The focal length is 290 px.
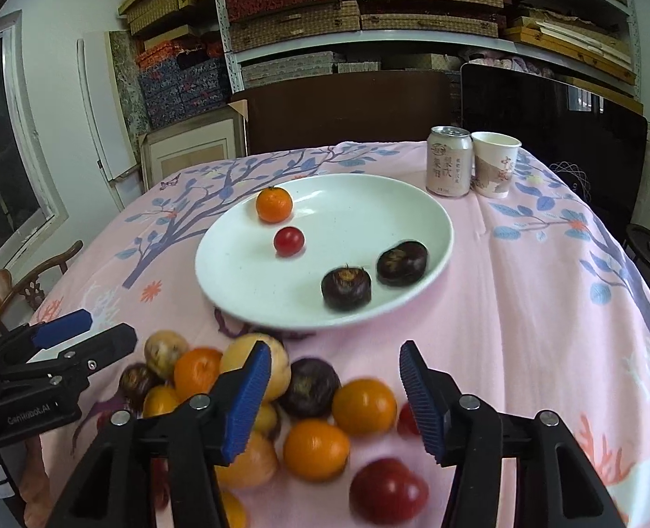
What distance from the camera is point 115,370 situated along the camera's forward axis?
0.693ft

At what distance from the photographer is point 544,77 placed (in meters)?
0.636

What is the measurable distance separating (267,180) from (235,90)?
0.907 meters

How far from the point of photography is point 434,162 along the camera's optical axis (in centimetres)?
34.7

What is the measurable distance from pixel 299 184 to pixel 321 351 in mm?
243

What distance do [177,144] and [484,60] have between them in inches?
55.56

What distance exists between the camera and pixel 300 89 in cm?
99.6

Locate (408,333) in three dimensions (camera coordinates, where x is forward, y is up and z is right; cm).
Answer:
(21.0, -5.3, 6.4)

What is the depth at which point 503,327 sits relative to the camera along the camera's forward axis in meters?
0.193

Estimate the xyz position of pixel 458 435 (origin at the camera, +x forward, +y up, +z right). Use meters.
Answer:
(0.062, -0.047, 0.036)

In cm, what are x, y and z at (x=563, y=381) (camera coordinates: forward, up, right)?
(13.7, -8.2, 16.9)

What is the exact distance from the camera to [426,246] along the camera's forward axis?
0.265 m

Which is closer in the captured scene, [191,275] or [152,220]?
[191,275]

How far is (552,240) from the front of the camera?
24.9 centimetres

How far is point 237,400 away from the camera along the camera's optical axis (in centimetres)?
7.9

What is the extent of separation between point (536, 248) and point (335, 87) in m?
1.005

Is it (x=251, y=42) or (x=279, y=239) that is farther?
(x=251, y=42)

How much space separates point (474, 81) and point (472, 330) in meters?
0.982

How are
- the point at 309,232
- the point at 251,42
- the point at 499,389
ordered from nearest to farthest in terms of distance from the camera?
the point at 499,389, the point at 309,232, the point at 251,42

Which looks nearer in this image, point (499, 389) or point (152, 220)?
point (499, 389)

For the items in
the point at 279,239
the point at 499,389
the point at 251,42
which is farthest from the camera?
the point at 251,42

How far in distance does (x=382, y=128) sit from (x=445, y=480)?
3.697 feet

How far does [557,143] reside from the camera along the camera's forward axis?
762mm
